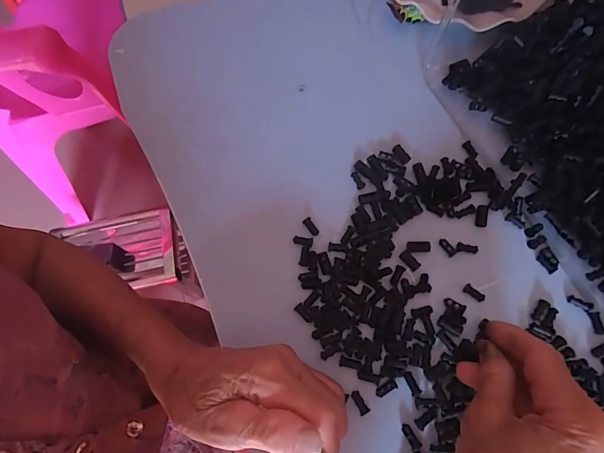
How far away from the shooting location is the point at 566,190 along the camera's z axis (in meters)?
0.295

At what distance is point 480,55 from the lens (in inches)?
13.92

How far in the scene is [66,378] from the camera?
0.250 m

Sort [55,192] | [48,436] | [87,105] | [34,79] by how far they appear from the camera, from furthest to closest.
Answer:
[55,192]
[87,105]
[34,79]
[48,436]

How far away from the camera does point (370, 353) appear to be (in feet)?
0.893

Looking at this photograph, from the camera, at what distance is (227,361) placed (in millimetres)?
228

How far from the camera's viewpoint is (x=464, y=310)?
0.279 metres

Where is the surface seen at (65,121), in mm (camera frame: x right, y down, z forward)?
(-513, -228, 800)

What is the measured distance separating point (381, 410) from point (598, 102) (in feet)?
1.031

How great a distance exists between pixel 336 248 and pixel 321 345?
0.079 m

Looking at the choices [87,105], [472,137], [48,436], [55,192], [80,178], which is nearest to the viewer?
[48,436]

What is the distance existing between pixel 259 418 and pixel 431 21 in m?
0.396

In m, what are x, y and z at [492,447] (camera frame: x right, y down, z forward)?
(0.092, 0.107, 0.171)

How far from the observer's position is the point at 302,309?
0.940 ft

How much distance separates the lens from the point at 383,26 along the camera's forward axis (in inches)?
15.44

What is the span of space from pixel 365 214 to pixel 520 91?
0.185 m

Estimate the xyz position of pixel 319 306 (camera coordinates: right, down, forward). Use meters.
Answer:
(0.014, 0.064, 0.286)

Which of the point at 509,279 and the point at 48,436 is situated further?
the point at 509,279

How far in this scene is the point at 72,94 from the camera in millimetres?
713

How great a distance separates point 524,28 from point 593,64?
74 mm

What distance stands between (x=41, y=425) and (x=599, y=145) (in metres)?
0.458

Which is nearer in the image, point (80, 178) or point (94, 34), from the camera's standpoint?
point (94, 34)

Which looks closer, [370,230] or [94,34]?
[370,230]
